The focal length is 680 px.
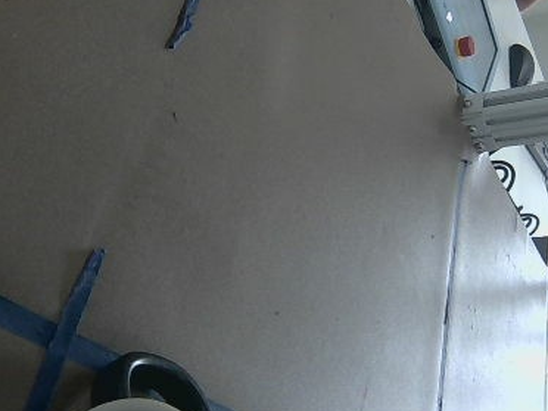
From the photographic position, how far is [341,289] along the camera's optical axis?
1.477 feet

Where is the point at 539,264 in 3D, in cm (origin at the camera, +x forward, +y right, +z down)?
(93.7, 37.0, 8.2)

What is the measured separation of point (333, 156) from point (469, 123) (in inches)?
10.86

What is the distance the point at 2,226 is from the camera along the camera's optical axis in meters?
0.245

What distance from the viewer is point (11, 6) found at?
10.02 inches

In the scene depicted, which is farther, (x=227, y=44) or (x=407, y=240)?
(x=407, y=240)

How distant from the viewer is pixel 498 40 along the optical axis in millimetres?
1152

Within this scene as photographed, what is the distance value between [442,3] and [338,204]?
21.75 inches

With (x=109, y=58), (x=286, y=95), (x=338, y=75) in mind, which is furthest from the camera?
(x=338, y=75)

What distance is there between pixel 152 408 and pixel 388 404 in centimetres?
30.7

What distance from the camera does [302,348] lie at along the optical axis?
1.327ft

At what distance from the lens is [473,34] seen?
1.012m

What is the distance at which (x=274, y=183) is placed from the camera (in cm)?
39.3

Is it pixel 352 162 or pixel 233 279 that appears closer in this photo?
pixel 233 279

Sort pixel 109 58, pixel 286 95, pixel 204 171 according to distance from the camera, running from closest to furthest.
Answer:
pixel 109 58, pixel 204 171, pixel 286 95

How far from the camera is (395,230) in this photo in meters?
0.531

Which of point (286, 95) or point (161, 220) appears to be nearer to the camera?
point (161, 220)

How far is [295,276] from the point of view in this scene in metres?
0.404

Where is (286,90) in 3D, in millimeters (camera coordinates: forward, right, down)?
(412, 8, -69)

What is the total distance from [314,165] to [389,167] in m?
0.119

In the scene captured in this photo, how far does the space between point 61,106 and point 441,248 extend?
0.422 meters

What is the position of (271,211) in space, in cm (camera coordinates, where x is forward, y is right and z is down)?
(38.8, -0.1, 0.3)
